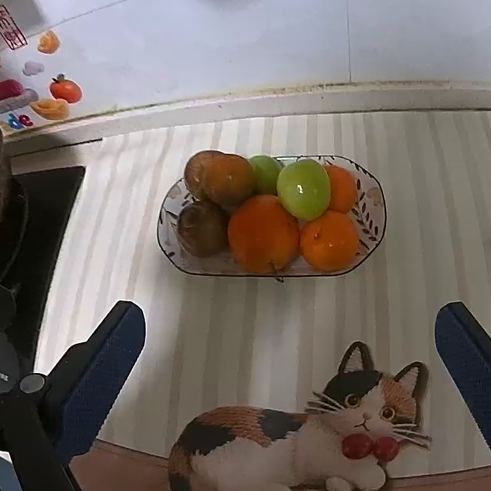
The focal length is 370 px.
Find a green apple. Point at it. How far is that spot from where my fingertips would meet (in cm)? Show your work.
Where the fingertips would meet: at (291, 303), depth ≈ 12.9 cm
Green apple: at (302, 182), depth ≈ 36.1 cm
Ahead = object depth − fingertip depth = 36.1 − 12.9 = 23.2 cm
Right of the fingertips ≈ 1.3 cm
Down from the fingertips ≈ -5.5 cm
Distance = √(ahead² + right² + down²) = √(23.2² + 1.3² + (-5.5)²) = 23.9 cm
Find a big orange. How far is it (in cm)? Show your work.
Pixel: (262, 230)
Edge pixels: (239, 207), (287, 265)
Span in the image = √((287 − 239)² + (265 − 207)²) = 75 px
Actual span ≈ 7.7 cm
Depth = focal length × actual span / span in the image = 370 × 7.7 / 75 = 38.0 cm
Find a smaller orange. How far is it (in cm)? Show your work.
Pixel: (329, 239)
Edge pixels: (304, 258), (355, 227)
Span in the image = √((355 − 304)² + (258 − 227)²) = 60 px
Actual span ≈ 6.0 cm
Depth = focal length × actual span / span in the image = 370 × 6.0 / 60 = 37.0 cm
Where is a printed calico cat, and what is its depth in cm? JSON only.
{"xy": [355, 425], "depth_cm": 32.3}
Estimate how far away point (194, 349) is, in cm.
38.8
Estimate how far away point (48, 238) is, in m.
0.493
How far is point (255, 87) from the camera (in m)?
0.519
